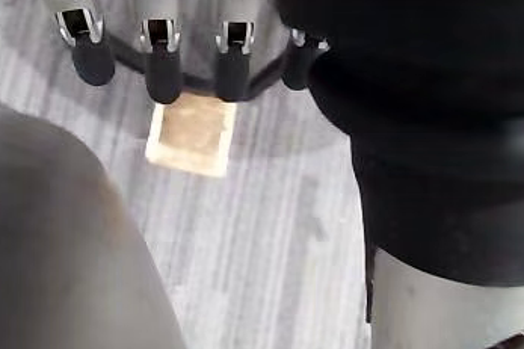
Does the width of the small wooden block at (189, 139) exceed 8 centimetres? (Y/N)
Y

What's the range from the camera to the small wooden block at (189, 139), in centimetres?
Somewhere near 64.4 centimetres.

